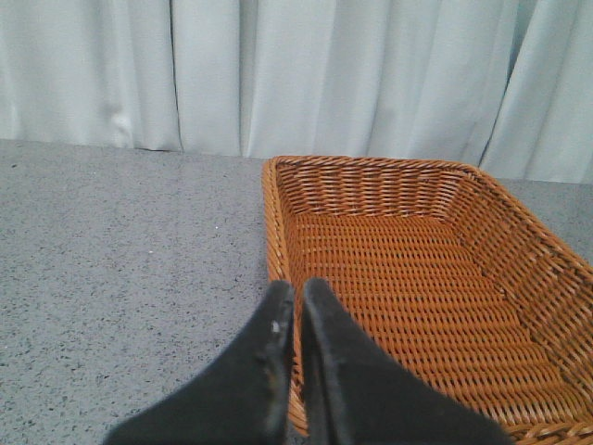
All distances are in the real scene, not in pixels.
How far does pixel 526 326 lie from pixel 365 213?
0.633 feet

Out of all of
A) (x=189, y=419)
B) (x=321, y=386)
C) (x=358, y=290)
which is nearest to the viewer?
(x=189, y=419)

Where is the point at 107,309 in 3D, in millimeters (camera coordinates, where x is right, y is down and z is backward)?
(-144, 80, -350)

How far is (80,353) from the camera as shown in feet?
1.02

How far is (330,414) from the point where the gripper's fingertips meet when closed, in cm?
5.1

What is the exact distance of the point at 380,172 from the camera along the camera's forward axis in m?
0.49

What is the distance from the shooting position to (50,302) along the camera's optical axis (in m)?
0.35

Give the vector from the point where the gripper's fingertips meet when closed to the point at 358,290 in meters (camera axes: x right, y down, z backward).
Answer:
(0.052, 0.040, -0.267)

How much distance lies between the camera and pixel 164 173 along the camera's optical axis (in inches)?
22.39

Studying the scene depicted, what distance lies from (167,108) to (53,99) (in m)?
0.14

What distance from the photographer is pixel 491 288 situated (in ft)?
1.31

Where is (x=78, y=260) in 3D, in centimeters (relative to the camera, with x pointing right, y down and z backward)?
(-19.0, 4.9, -39.9)

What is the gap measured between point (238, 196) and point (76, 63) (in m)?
0.26

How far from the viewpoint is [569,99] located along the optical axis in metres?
0.64

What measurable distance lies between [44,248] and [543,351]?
41.6 centimetres

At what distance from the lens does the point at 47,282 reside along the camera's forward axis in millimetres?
370

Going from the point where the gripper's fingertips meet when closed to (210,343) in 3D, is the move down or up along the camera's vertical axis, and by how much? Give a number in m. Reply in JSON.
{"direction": "down", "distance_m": 0.067}

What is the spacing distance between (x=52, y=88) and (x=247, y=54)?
0.25m

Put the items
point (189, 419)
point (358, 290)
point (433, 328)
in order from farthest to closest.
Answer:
point (358, 290) > point (433, 328) > point (189, 419)

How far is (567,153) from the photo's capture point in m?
0.67

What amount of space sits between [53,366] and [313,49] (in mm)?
439

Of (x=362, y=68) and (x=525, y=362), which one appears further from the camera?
(x=362, y=68)

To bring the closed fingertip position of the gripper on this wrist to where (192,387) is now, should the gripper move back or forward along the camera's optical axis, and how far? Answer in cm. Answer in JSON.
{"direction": "back", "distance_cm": 5.3}

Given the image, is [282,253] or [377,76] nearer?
[282,253]

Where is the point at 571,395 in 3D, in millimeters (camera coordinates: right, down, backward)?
(182, 127, -306)

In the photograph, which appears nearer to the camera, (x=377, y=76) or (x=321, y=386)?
(x=321, y=386)

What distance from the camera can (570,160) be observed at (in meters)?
0.68
